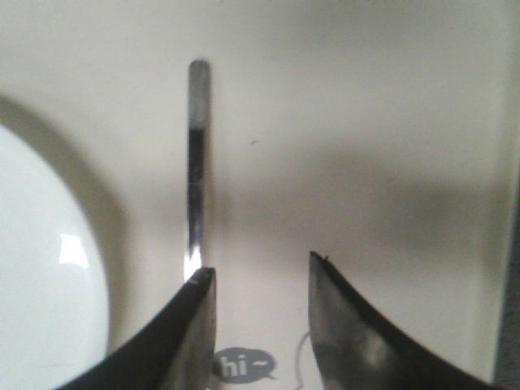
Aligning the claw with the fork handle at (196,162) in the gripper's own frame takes 3 centimeters to the left and 2 centimeters up.
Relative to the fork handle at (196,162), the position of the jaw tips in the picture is lower.
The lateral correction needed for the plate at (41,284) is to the left.
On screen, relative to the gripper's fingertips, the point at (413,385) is lower.
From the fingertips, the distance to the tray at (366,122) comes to 10 centimeters.
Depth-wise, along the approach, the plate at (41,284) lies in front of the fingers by 6 centimeters.
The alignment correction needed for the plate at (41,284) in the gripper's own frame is 10 centimeters to the left and 4 centimeters down.
